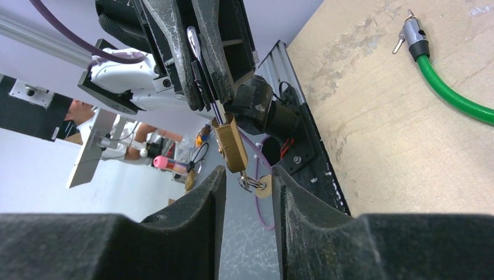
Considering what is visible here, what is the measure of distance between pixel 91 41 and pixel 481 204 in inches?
32.17

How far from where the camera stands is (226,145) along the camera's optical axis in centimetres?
12.8

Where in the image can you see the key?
(265, 185)

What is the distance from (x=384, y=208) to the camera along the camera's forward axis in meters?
0.301

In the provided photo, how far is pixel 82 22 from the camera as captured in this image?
0.601m

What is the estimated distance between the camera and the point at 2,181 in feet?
7.035

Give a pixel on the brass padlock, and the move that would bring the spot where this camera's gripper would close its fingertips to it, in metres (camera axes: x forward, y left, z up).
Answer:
[229,143], offset (-0.023, 0.010, 0.016)

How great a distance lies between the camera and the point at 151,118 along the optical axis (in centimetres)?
96.3

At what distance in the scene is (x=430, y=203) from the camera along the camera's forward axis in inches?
10.32

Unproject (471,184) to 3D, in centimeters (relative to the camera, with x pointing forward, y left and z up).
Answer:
(23.8, -20.9, -3.9)

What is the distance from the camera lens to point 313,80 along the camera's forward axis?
1.647 feet

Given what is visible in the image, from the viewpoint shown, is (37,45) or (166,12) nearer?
(166,12)

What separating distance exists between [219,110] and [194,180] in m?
0.762

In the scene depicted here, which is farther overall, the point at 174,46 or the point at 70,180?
the point at 70,180

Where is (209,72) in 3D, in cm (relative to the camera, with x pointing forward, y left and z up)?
(10.9, 1.8, 3.1)

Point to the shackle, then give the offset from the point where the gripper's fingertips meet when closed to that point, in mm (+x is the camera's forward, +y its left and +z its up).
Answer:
[195,44], offset (-34, 24, 61)

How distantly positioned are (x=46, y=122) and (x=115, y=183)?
188.9 cm

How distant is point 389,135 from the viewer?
1.068 feet

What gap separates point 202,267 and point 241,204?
0.489m

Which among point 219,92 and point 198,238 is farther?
point 219,92
